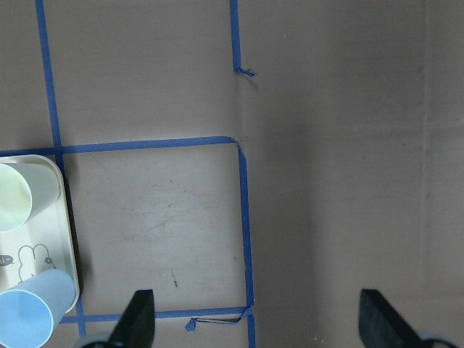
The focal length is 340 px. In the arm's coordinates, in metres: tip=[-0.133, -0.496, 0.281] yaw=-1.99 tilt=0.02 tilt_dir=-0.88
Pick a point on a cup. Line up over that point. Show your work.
Cup: at (30, 186)
Where the gripper would land: (243, 197)
Error right in the picture ~ -0.235 m
Error up in the picture ~ 0.029 m
Picture right, in the arm's axes = (cos(yaw), sin(yaw)) = (cos(-1.99), sin(-1.99)) = (-0.407, -0.913)
Picture up, in the arm's axes = (-sin(yaw), cos(yaw)) = (0.913, -0.407)
Move = error right * picture right + error up * picture up = -0.235 * (-0.407, -0.913) + 0.029 * (0.913, -0.407) = (0.122, 0.203) m
New position = tip + move = (-0.133, -0.496) + (0.122, 0.203) = (-0.011, -0.293) m
Length of the move = sqrt(0.122**2 + 0.203**2) = 0.237 m
Lined up to begin with (within 0.02 m)? 0.237 >= 0.02, so no
